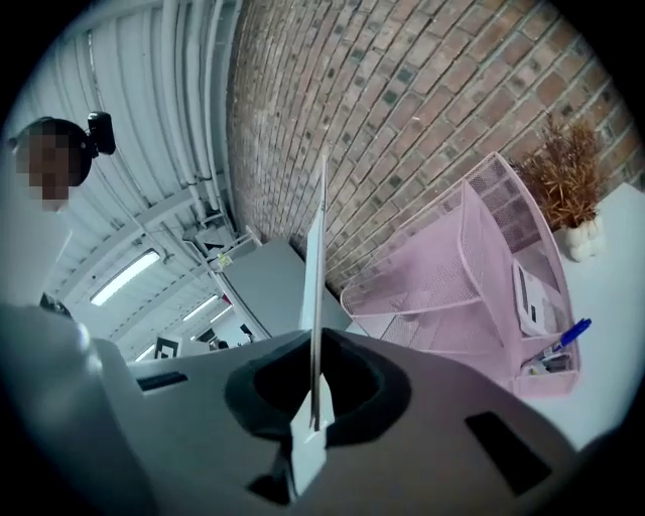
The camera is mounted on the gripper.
Question: Range to the spot at (342,190)? Round it. Don't use digits.
Answer: Sixty centimetres.

Question: Tell me the distance from the viewpoint to the spot at (270,255). Round it. Don't use digits.
Answer: Ninety-eight centimetres.

Question: Camera distance of the spot at (366,234)? Round it. Don't use digits.
Answer: Sixty-four centimetres.

Question: Which is further into the scene, the spot at (418,190) or the spot at (296,259)?
Answer: The spot at (296,259).

